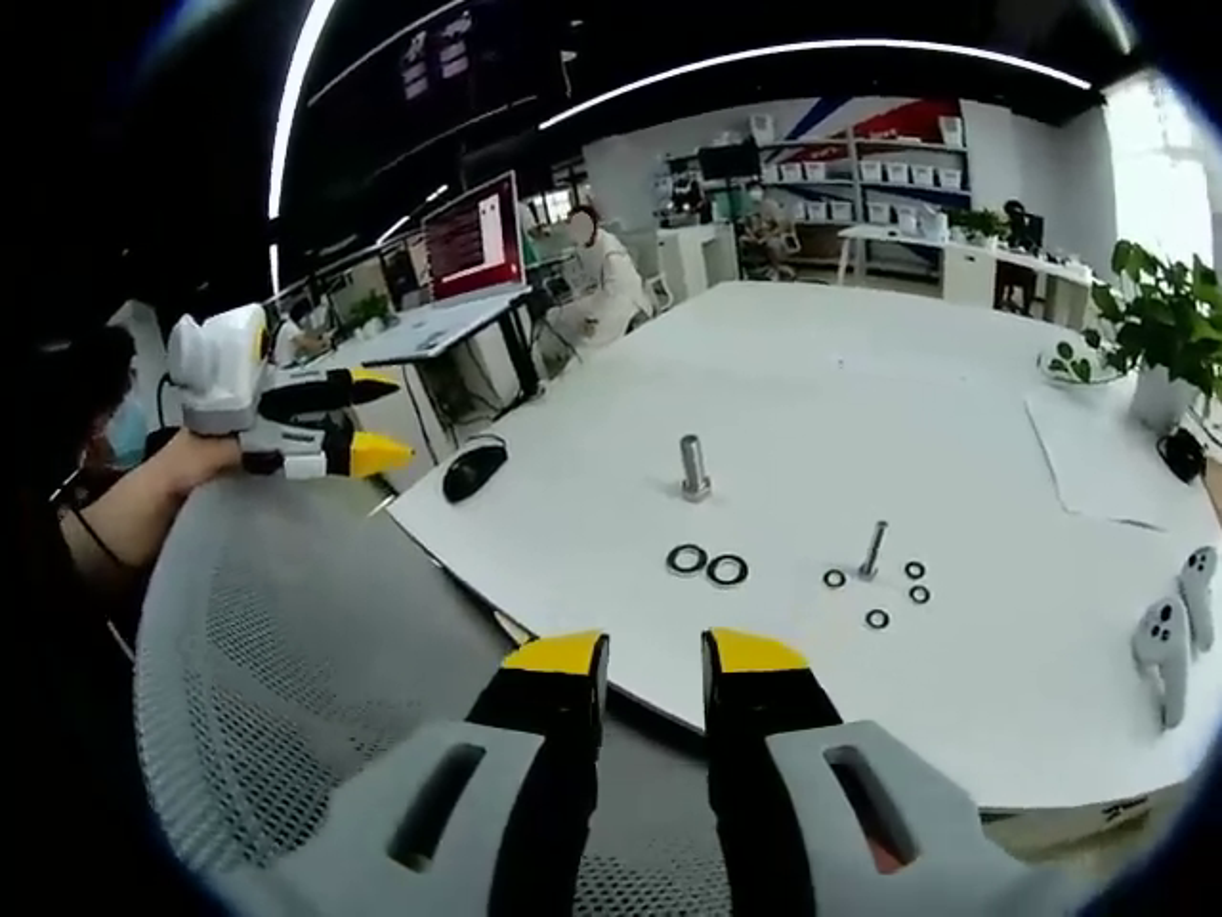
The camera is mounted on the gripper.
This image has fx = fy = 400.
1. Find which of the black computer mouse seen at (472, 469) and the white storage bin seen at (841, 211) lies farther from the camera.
The white storage bin.
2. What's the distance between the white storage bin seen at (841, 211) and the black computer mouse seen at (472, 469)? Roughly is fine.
Around 584 cm, point to point.
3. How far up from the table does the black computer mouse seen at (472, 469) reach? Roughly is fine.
It stands 3 cm high.
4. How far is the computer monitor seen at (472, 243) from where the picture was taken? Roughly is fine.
Estimated at 73 cm.
